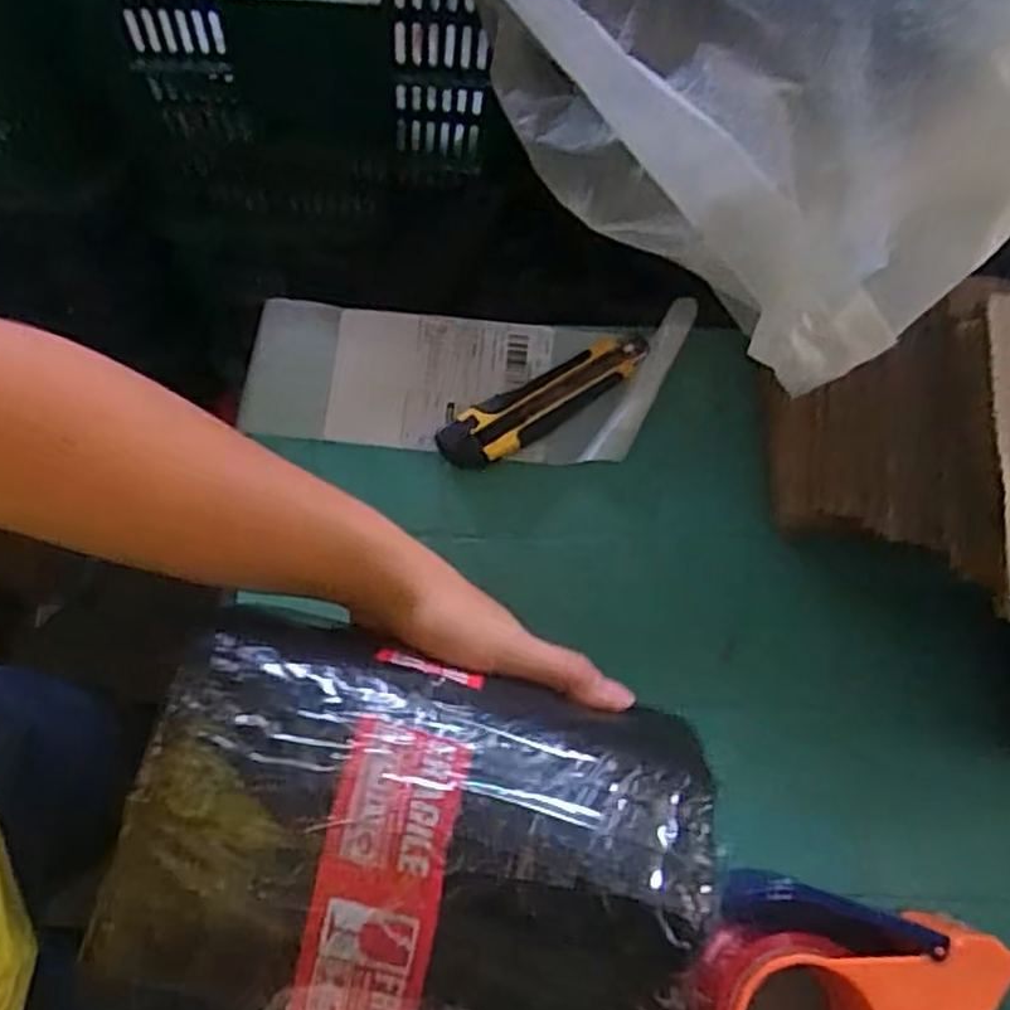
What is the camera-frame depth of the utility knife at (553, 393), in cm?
56.9
